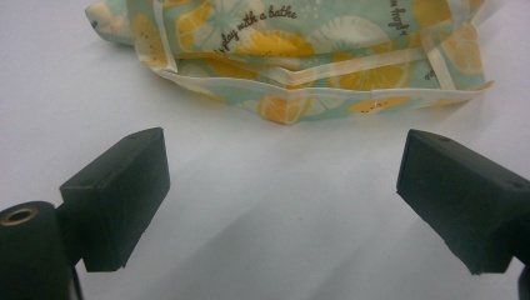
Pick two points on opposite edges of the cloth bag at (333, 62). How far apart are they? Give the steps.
Actual span ≈ 20.9 cm
Edge pixels: (143, 62), (481, 62)
Span in the image = 481 - 143 = 338 px
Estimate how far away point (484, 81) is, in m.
0.16
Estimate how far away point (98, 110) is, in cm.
16.5
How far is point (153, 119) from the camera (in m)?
0.16
